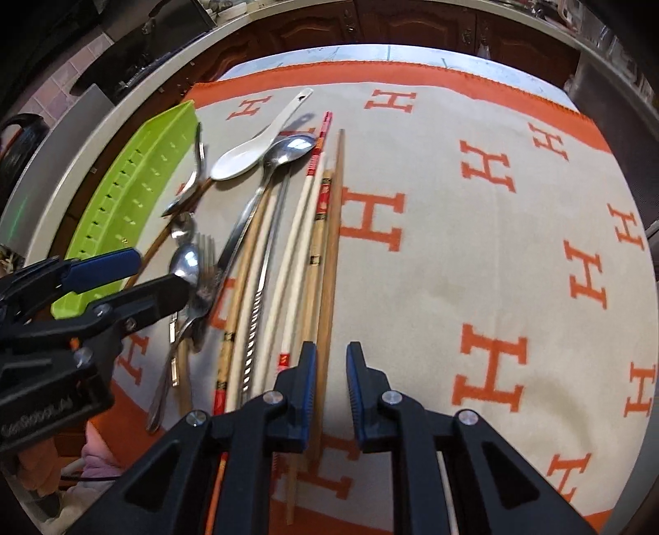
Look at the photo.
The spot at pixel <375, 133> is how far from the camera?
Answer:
18.5 centimeters
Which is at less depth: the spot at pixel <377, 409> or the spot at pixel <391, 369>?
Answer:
The spot at pixel <377, 409>
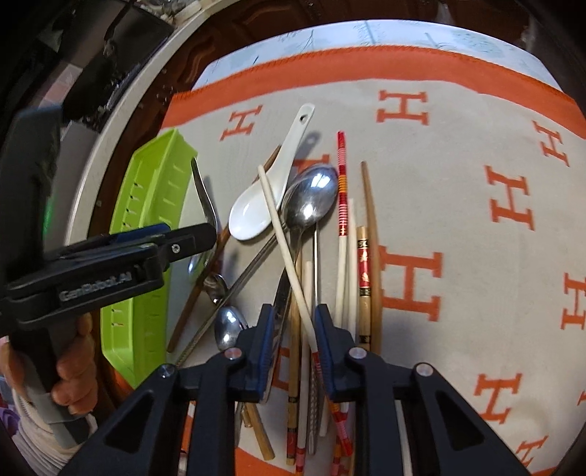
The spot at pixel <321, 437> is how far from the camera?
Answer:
13.0 centimeters
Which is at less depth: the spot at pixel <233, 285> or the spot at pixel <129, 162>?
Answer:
The spot at pixel <233, 285>
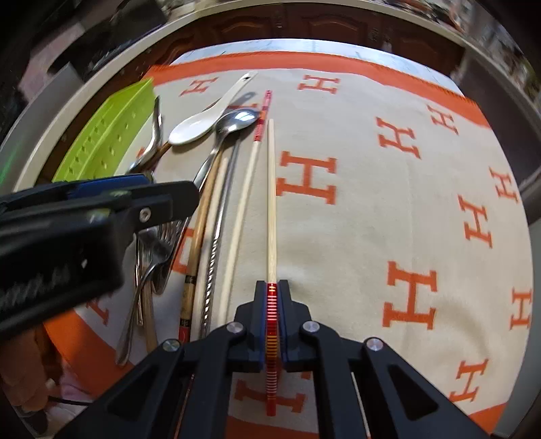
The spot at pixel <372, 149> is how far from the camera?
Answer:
15.9 centimeters
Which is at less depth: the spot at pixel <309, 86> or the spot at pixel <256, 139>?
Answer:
The spot at pixel <256, 139>
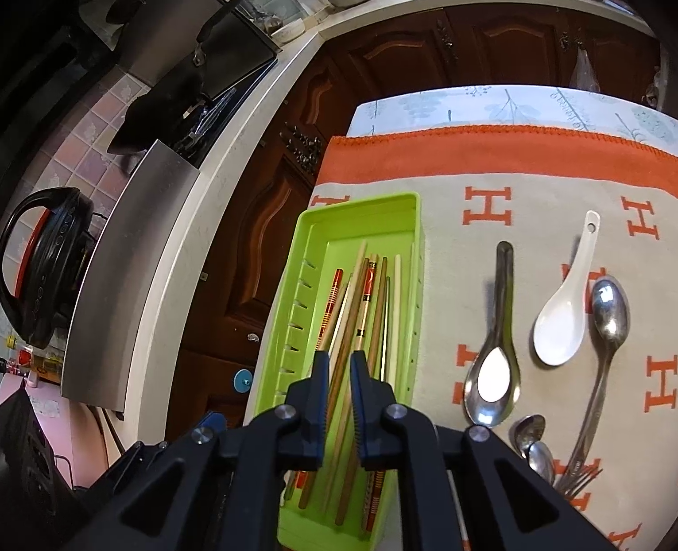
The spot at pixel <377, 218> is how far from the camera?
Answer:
24.1 centimeters
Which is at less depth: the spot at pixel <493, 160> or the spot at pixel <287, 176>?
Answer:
The spot at pixel <493, 160>
